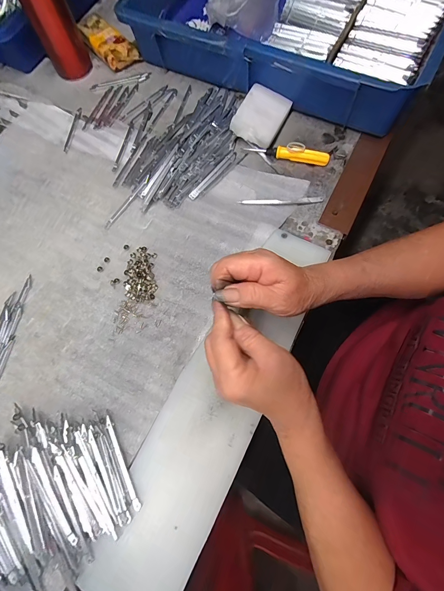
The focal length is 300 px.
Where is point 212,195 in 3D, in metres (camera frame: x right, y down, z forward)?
(-0.012, -0.131, 0.393)

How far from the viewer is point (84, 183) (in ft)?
1.35

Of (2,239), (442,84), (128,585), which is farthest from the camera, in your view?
(442,84)

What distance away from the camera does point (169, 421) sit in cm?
30.6

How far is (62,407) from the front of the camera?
0.32 meters

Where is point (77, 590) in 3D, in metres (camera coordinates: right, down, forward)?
(-0.127, 0.259, 0.263)

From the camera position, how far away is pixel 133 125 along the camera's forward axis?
44.1 cm

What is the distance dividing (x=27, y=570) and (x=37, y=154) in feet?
1.59

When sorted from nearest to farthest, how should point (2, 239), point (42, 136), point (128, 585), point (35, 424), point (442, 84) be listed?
1. point (128, 585)
2. point (35, 424)
3. point (2, 239)
4. point (42, 136)
5. point (442, 84)

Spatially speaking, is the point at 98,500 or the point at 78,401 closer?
the point at 98,500

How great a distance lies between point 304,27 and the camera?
40.4cm

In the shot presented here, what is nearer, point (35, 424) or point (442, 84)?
point (35, 424)

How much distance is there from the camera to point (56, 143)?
0.44 metres

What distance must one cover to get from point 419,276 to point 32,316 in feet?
1.40

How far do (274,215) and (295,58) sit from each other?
18.1 centimetres

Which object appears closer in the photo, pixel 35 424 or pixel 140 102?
pixel 35 424

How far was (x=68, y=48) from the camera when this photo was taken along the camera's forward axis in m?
0.45

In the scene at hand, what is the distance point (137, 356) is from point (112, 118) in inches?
14.18

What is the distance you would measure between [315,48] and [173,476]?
1.804 ft

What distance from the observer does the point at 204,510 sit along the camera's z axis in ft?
0.91

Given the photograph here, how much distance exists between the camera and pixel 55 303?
361 mm

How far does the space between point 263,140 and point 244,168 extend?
0.139 ft

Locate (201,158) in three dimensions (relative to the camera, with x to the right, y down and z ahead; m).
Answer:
(-0.028, -0.183, 0.401)
